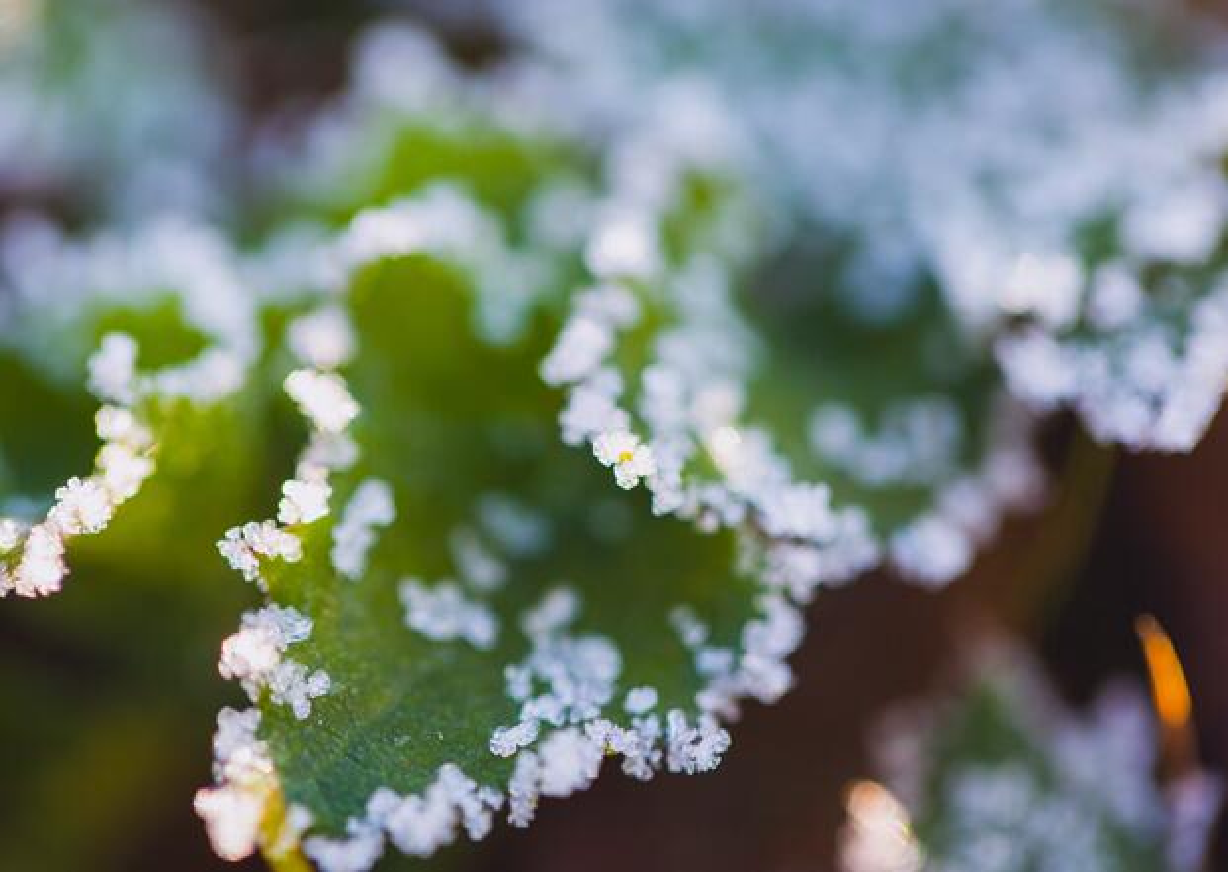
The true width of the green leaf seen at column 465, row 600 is 21 mm.
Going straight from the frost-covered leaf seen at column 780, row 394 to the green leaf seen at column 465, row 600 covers 17 mm.
